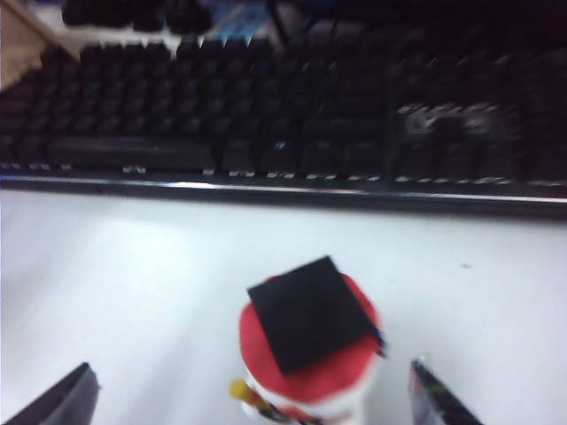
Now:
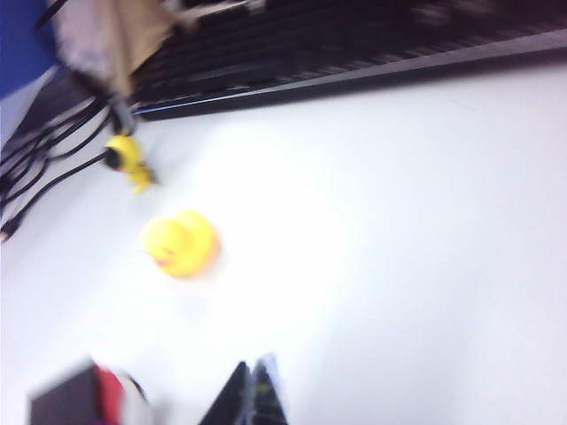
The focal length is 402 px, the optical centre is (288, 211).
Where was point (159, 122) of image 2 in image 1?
[5, 194]
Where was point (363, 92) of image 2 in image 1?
[321, 207]
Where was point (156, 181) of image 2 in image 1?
out of view
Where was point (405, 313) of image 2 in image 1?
out of view
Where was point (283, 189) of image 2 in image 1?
[194, 379]
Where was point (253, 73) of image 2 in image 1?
[163, 158]
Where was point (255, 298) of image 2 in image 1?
out of view
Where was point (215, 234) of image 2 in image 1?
out of view
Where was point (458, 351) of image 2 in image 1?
out of view
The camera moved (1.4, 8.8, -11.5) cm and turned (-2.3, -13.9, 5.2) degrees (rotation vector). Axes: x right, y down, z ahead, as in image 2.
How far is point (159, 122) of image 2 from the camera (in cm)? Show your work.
Match in image 1: (5, 194)
Lens distortion: small
Without the rotation = (5, 194) rotated by (2.3, 13.9, -5.2) degrees = (130, 199)
Shift in y = 199 − 122 = 77 px
Pixels from centre = 199 − 211 = -12 px
Depth = (focal length × move down − pixels from centre × move ahead) / shift = (402 × 8.8 − (-12) × (-11.5)) / 77 = (3537.6 − 138) / 77 = 3399.6 / 77 = 44.2 cm
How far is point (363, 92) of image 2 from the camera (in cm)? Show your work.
Match in image 1: (321, 207)
Lens distortion: small
Without the rotation = (321, 207) rotated by (2.3, 13.9, -5.2) degrees = (422, 182)
Shift in y = 182 − 92 = 90 px
Pixels from centre = 182 − 211 = -29 px
Depth = (focal length × move down − pixels from centre × move ahead) / shift = (402 × 8.8 − (-29) × (-11.5)) / 90 = (3537.6 − 333.5) / 90 = 3204.1 / 90 = 35.6 cm
